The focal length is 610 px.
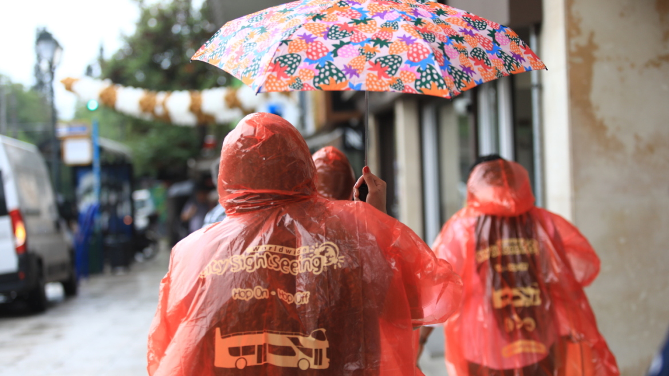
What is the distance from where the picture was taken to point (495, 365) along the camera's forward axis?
121 inches

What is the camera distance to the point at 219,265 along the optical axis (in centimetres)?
184

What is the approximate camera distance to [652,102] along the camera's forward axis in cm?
465

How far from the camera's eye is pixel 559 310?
3088 mm

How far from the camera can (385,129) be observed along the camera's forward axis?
1168cm

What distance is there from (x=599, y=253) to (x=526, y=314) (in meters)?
1.90

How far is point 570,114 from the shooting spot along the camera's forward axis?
4.64 meters

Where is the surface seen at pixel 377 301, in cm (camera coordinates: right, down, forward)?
(13, 34, 185)

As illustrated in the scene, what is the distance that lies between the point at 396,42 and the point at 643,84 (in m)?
3.23

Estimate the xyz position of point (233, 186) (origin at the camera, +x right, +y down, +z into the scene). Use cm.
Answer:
(-32, 0, 190)

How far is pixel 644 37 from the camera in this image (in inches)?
184

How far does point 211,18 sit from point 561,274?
19.4 m

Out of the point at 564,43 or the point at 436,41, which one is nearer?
the point at 436,41

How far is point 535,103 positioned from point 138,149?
24.0m

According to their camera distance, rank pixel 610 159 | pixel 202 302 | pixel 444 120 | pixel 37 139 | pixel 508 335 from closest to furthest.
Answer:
pixel 202 302
pixel 508 335
pixel 610 159
pixel 444 120
pixel 37 139

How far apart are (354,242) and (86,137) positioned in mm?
12746

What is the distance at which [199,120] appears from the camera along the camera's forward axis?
40.0 ft

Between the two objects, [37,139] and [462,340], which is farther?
[37,139]

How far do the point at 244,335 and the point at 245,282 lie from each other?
0.15 meters

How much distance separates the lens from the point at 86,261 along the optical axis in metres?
12.5

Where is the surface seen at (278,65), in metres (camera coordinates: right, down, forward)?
(-0.20, -0.43, 2.17)

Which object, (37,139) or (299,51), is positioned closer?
(299,51)

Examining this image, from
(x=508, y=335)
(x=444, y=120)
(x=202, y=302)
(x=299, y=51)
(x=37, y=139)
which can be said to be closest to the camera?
(x=202, y=302)
